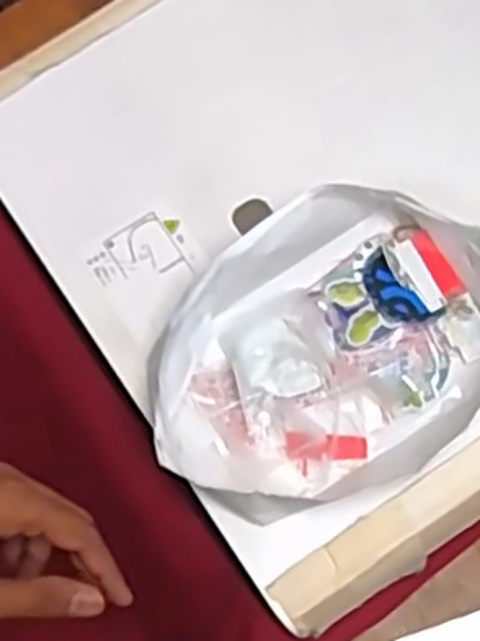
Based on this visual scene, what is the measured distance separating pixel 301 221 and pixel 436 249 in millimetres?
84

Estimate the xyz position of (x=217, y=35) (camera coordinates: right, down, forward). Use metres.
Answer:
(-0.014, -0.183, 0.617)

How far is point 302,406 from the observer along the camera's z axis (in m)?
0.529

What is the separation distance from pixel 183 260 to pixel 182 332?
0.074 metres

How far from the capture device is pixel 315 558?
51.2 cm

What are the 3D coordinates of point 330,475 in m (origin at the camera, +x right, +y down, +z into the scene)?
(0.052, 0.088, 0.524)

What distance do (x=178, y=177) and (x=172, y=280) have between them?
0.067 meters

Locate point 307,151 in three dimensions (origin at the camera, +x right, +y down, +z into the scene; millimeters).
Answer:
(43, -105, 589)

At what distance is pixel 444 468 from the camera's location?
0.520m

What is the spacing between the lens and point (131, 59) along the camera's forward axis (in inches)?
24.23

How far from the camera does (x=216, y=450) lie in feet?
1.699

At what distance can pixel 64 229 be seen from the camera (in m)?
0.580

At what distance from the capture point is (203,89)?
1.983ft

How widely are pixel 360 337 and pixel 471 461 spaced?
94 mm

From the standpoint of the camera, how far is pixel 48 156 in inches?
23.39

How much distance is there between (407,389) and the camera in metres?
0.527
